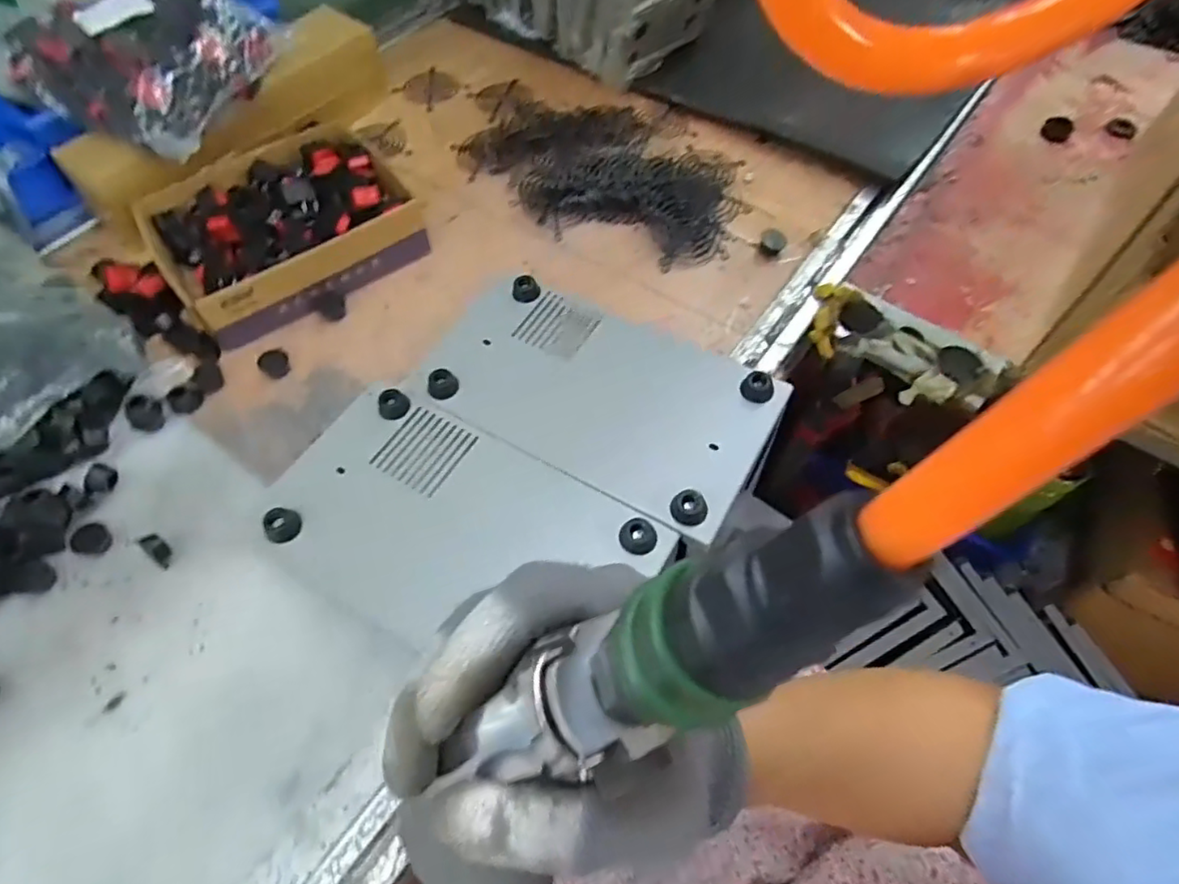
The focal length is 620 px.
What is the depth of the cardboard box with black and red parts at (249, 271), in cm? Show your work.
Edge pixels: (165, 279), (391, 169)
Real span: about 23.1 cm
Span in pixels = sqrt((391 - 165)^2 + (279 - 169)^2) = 251 px
Distance from the camera = focal length * real span / span in pixels = 620 * 23.1 / 251 = 57.1 cm
